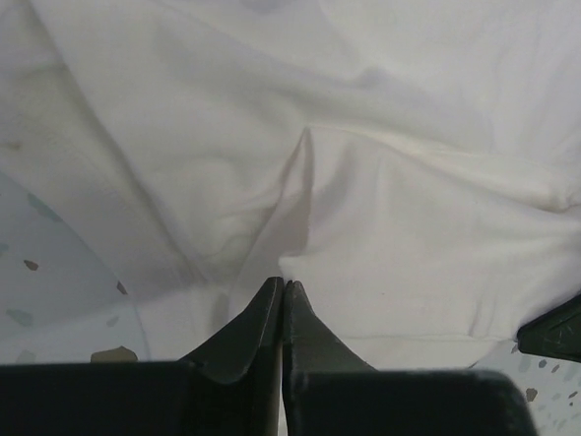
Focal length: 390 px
camera depth of the spot at pixel (187, 413) (inches) = 1.4
depth of the spot at pixel (439, 137) (inches) = 6.9
the spot at pixel (236, 144) camera distance (inches) = 5.9
the spot at pixel (259, 131) z-depth (inches) = 6.0
